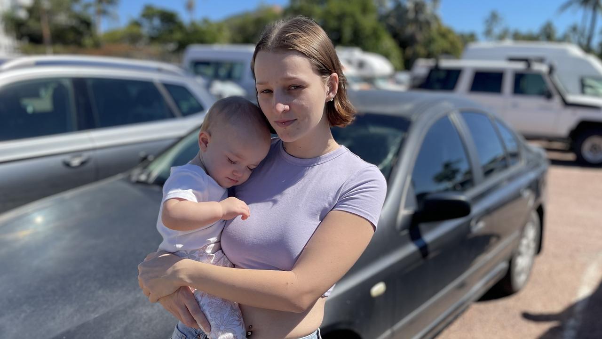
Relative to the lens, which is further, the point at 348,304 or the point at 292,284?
the point at 348,304

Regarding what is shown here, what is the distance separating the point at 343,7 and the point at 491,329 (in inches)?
1539

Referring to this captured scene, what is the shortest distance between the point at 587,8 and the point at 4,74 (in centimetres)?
4928

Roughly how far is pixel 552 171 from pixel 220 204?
9856 millimetres

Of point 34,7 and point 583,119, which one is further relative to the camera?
point 34,7

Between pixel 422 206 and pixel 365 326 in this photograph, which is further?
pixel 422 206

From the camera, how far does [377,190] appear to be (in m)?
1.34

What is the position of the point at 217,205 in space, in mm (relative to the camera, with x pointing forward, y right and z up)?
(1245, -217, -95)

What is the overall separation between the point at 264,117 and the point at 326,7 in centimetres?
4228

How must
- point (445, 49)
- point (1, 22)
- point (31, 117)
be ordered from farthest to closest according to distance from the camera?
1. point (445, 49)
2. point (1, 22)
3. point (31, 117)

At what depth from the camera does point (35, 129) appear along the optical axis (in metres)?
3.83

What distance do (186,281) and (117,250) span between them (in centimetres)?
109

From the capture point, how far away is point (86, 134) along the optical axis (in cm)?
402

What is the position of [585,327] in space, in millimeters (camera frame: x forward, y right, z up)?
(3418, 2030, -1128)

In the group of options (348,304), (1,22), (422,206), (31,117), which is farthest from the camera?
(1,22)

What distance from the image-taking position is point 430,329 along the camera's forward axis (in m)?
2.62

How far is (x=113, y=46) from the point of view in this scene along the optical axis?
4100 cm

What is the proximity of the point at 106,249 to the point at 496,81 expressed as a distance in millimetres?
10652

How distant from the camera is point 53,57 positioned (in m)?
4.76

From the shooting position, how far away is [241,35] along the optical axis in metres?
54.5

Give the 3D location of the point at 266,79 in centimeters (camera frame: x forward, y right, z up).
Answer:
(129, -9, 24)

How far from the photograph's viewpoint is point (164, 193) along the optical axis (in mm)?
1290

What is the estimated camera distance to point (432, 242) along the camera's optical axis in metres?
2.56
